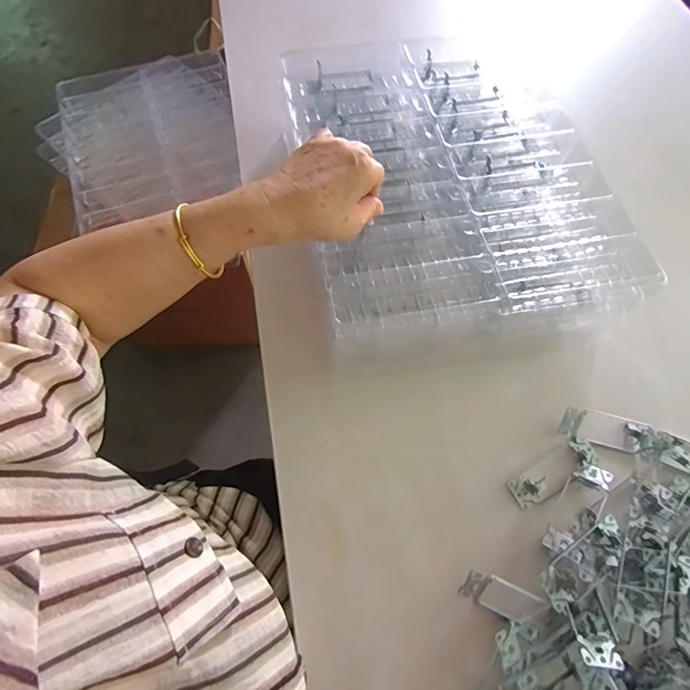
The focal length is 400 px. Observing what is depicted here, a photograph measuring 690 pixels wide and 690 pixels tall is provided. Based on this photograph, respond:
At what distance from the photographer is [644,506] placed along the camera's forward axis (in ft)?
1.31

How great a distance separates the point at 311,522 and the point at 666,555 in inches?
13.23

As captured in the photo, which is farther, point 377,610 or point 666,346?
point 666,346

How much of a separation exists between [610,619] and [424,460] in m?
0.21

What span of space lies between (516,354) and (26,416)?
0.47 m

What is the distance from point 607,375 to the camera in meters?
0.49

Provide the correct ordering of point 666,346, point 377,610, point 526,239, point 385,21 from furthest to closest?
point 385,21, point 666,346, point 526,239, point 377,610

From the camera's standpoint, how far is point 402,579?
1.289ft

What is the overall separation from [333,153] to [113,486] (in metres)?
0.30

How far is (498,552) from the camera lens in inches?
15.84

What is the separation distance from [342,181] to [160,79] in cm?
77.6

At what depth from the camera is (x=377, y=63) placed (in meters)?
0.57

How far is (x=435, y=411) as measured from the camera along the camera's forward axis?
46.9cm

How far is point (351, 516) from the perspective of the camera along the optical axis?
0.42m

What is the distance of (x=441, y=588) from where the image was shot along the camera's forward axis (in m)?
0.39

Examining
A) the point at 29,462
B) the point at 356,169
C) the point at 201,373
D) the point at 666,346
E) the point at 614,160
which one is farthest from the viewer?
the point at 201,373

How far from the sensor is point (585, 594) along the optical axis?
0.37 metres

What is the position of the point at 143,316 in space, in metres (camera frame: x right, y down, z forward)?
(-0.194, -0.027, 0.388)

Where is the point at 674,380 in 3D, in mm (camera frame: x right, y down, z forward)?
(398, 43, 488)

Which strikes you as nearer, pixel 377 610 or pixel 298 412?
pixel 377 610

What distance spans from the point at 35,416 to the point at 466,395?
1.322ft

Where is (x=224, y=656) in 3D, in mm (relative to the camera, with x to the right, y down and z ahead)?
(-70, 182, 235)

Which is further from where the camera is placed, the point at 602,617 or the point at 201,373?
the point at 201,373
